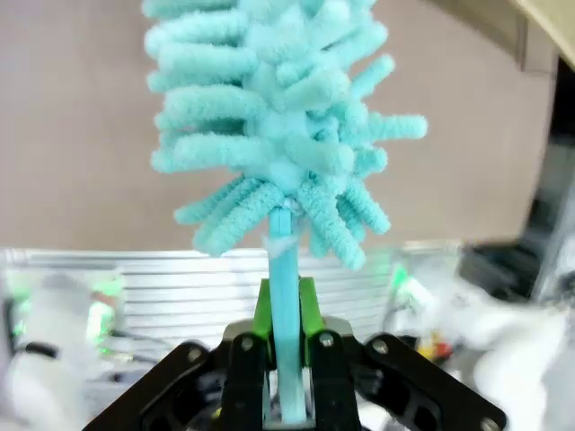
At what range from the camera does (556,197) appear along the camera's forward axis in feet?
4.068

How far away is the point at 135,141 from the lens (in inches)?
13.05

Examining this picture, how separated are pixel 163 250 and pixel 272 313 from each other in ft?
1.031

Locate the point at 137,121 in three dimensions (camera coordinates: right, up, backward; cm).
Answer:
(-16.8, 10.9, -32.4)

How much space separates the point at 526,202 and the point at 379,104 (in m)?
0.529

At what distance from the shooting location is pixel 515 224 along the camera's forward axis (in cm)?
66.7

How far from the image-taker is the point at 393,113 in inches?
17.24

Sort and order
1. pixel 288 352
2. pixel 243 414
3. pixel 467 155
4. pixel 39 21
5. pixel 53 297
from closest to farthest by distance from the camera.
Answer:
1. pixel 243 414
2. pixel 288 352
3. pixel 39 21
4. pixel 53 297
5. pixel 467 155

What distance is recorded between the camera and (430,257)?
776mm

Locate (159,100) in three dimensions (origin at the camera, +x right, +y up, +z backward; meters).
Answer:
(-0.142, 0.133, -0.324)

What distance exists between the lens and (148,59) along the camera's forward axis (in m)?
0.305

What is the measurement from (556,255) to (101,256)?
5.925 ft

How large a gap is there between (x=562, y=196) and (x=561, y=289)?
0.621m

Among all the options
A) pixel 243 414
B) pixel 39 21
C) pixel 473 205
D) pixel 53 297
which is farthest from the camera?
pixel 473 205

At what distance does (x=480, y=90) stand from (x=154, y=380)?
62.4cm

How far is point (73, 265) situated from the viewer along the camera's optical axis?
47.7 cm

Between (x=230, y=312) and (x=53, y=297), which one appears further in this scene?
(x=230, y=312)

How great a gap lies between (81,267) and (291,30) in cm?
55.2

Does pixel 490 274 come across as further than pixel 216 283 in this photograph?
Yes

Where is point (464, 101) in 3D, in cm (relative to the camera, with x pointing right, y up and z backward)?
(30.4, 20.4, -48.0)

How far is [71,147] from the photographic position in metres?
0.304

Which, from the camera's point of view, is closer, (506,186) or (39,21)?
(39,21)

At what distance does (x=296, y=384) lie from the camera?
11.6 cm
